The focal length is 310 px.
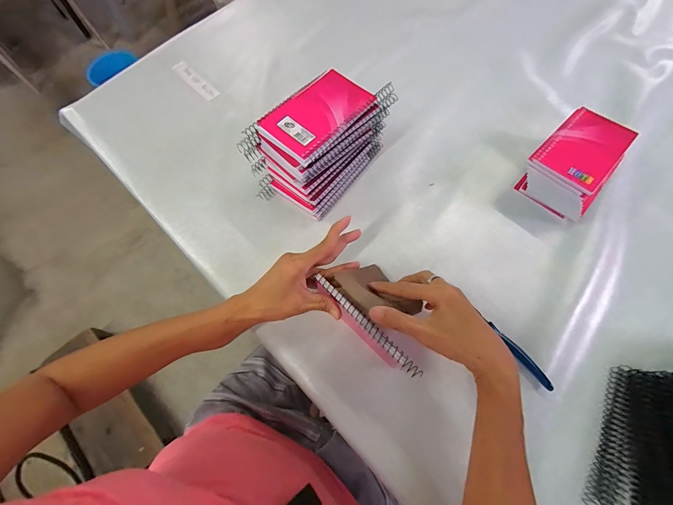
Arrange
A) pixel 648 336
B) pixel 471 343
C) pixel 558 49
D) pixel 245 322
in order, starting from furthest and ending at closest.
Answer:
pixel 558 49, pixel 648 336, pixel 245 322, pixel 471 343

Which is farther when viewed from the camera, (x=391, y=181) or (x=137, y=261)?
(x=137, y=261)

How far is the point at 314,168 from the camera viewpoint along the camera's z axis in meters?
0.376

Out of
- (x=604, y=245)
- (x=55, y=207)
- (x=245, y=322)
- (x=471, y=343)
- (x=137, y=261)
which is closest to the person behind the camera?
(x=471, y=343)

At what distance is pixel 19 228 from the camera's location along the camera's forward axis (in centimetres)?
158.8

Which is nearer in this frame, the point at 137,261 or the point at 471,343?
the point at 471,343

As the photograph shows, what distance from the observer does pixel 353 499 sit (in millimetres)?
402

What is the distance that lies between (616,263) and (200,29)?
860 mm

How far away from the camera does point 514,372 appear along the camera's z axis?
259 mm

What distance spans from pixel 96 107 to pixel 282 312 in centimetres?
58.1

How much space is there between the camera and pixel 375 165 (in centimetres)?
49.5

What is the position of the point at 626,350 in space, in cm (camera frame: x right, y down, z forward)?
(35.1, 11.9, 37.3)

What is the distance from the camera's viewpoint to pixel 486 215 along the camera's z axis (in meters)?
0.461

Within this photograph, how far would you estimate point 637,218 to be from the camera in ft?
1.466

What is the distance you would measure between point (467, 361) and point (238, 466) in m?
0.296

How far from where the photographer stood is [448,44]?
581 millimetres

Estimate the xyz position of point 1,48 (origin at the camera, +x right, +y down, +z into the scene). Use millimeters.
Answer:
(-1982, -1207, 1819)

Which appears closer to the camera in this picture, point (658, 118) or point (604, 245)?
point (604, 245)

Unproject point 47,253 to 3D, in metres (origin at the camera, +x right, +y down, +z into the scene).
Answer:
(-1.373, 0.006, 1.461)

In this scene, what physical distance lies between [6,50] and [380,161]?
2.653 meters

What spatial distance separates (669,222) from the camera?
17.44 inches

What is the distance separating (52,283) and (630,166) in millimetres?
1990

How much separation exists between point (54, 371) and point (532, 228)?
0.609m
